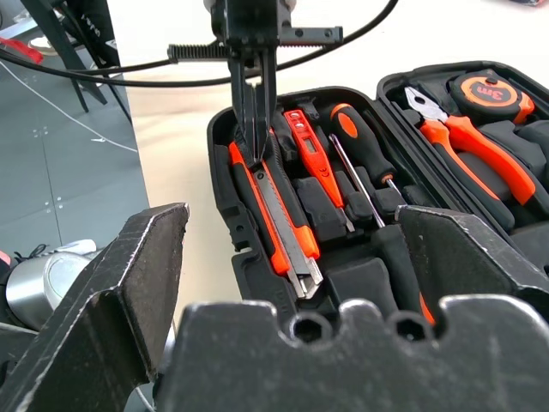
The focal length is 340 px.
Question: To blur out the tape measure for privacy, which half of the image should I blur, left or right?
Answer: Right.

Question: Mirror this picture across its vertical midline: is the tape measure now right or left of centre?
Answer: Left.

